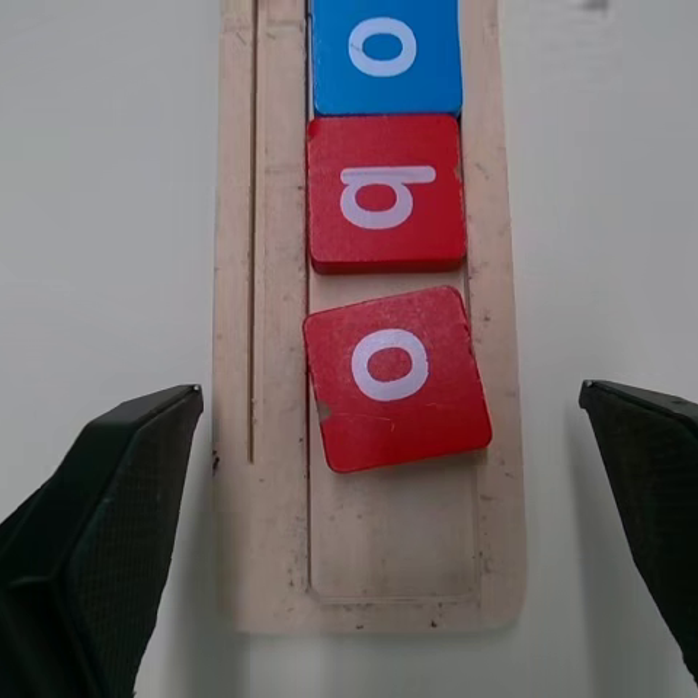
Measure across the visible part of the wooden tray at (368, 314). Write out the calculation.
Actual size ≈ 5.8 cm
Opposite edges: (215, 317), (513, 312)
Size in the image = √((513 - 215)² + (317 - 312)²) = 298 px
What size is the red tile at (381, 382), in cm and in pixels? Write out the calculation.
Actual size ≈ 2.9 cm
Opposite edges: (315, 396), (475, 364)
Size in the image = √((475 - 315)² + (396 - 364)²) = 163 px
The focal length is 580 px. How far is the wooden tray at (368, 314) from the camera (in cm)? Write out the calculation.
Distance = focal length × actual size / size in the image = 580 × 5.8 / 298 = 11.3 cm
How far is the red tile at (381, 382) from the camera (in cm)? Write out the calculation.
Distance = focal length × actual size / size in the image = 580 × 2.9 / 163 = 10.3 cm
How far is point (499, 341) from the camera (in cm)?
11.1
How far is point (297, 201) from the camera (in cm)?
11.6
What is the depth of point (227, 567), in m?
0.106
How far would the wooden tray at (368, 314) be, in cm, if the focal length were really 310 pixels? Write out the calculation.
Distance = focal length × actual size / size in the image = 310 × 5.8 / 298 = 6.0 cm
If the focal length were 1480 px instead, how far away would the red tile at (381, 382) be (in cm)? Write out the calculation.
Distance = focal length × actual size / size in the image = 1480 × 2.9 / 163 = 26.3 cm
